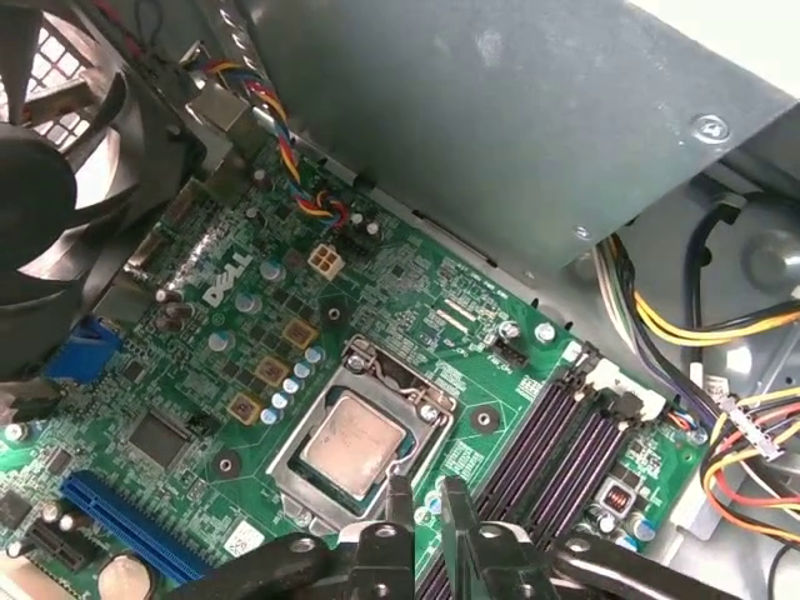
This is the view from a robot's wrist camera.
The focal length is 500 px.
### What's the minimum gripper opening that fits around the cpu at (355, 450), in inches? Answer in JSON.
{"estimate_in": 1.1}

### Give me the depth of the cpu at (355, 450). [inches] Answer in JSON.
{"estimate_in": 7.6}

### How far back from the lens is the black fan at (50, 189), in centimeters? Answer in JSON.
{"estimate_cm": 12.0}

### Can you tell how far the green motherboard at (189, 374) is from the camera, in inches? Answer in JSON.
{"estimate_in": 8.0}

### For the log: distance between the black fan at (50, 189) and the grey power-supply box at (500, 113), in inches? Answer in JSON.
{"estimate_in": 4.3}

